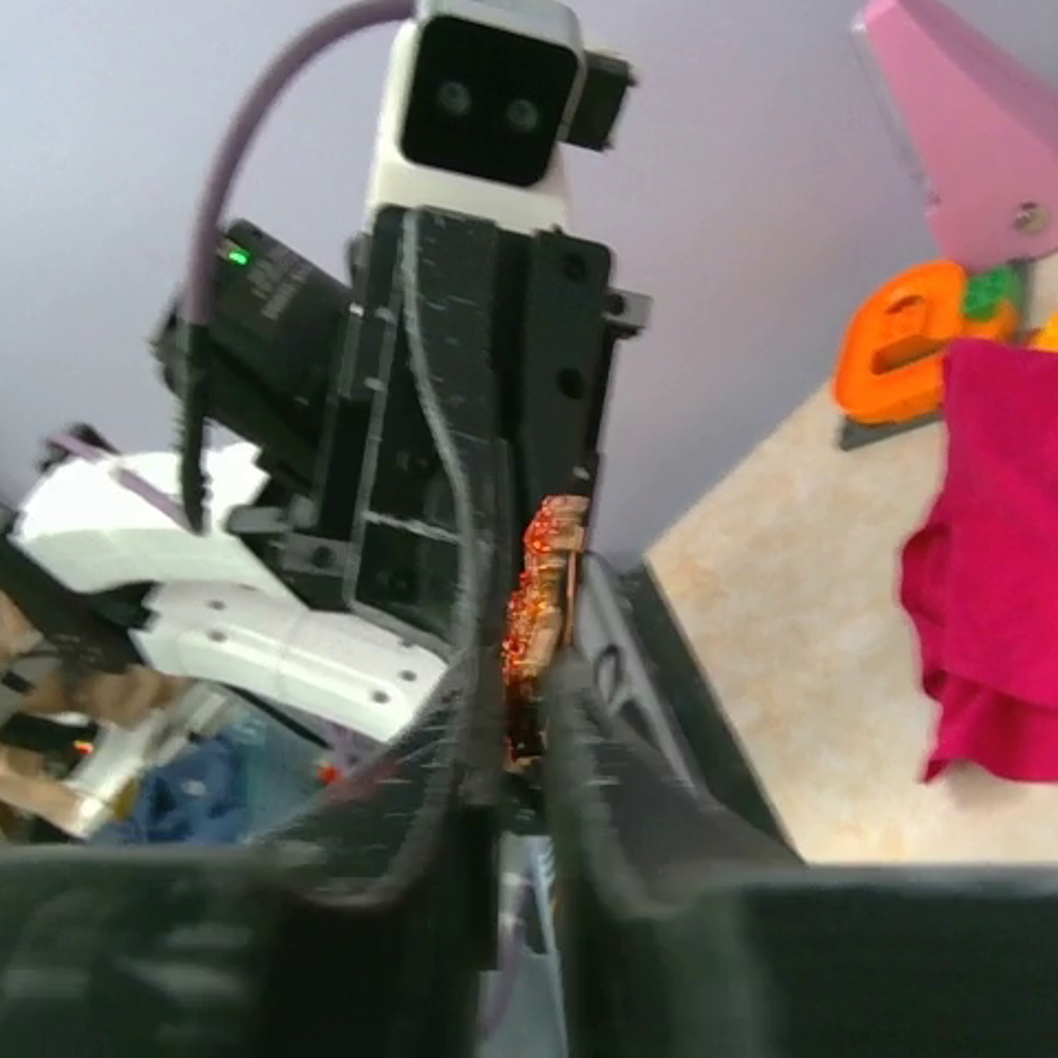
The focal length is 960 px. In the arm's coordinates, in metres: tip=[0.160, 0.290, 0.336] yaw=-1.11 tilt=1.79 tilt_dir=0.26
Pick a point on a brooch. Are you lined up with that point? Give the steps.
Brooch: at (547, 580)
Spot straight below the gripper: below the picture
Error right in the picture ≈ 0.011 m
Error up in the picture ≈ 0.007 m
Picture right, in the arm's axes = (cos(yaw), sin(yaw)) = (cos(-1.11), sin(-1.11)) = (0.445, -0.896)
Picture up, in the arm's axes = (-sin(yaw), cos(yaw)) = (0.896, 0.445)
Move = error right * picture right + error up * picture up = 0.011 * (0.445, -0.896) + 0.007 * (0.896, 0.445) = (0.011, -0.007) m
New position = tip + move = (0.160, 0.290) + (0.011, -0.007) = (0.171, 0.283) m
Length of the move = sqrt(0.011^2 + (-0.007)^2) = 0.013 m
Lined up (within 0.02 m)? 0.013 < 0.02, so yes
